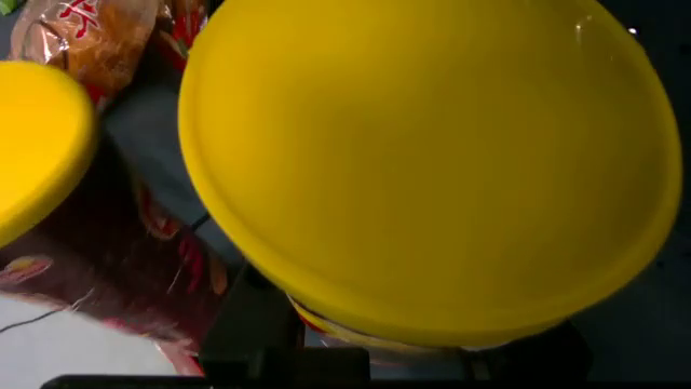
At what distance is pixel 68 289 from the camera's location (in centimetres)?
10.8

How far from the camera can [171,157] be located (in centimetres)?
35.9

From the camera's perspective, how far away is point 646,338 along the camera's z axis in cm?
27.0

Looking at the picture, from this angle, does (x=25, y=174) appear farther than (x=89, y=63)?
No

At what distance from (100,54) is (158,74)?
0.237ft

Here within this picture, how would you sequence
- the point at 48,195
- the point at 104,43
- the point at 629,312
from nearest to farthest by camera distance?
1. the point at 48,195
2. the point at 629,312
3. the point at 104,43

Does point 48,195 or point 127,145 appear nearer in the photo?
point 48,195

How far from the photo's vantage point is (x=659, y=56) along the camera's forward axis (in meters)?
0.21

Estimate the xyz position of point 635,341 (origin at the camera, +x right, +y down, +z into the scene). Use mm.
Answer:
(219, 110, 269)

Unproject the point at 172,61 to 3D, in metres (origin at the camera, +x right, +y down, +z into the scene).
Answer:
(-0.199, -0.157, 0.413)

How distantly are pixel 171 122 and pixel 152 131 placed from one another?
0.067 ft

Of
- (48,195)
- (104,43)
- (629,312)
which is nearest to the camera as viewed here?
(48,195)

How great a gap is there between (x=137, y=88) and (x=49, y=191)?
38.6 cm

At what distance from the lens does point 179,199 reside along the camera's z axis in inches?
13.10

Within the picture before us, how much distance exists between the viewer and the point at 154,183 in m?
0.34

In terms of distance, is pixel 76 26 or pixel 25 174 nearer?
pixel 25 174

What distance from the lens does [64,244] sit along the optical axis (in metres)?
0.10

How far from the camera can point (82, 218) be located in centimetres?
9.5

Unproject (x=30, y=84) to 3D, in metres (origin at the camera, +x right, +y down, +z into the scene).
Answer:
(-0.086, -0.031, 0.098)

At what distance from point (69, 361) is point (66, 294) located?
256 millimetres

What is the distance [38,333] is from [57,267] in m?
0.30

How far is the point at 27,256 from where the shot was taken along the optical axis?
0.289 ft
